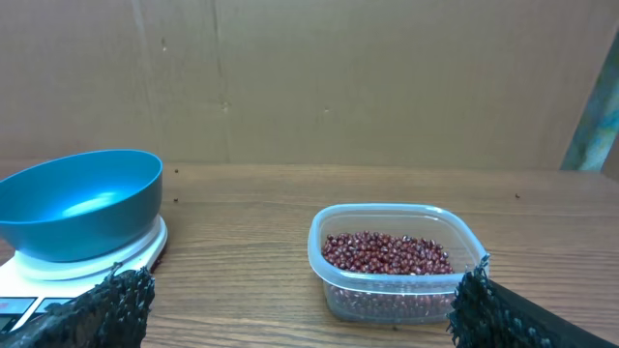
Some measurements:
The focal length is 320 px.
Prompt: whats the distance to the bowl @ <383, 299> from the gripper fingers
[A] 26.9 cm
[B] 38.0 cm
[C] 19.1 cm
Response: C

Prompt: Quick check: fingertips to the scale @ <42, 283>, along the approach axis, how far?
[A] 57.9 cm
[B] 15.9 cm
[C] 30.4 cm
[D] 8.4 cm
Response: B

Prompt: can u tell if the scale is left or right of gripper
[A] right
[B] left
Response: B

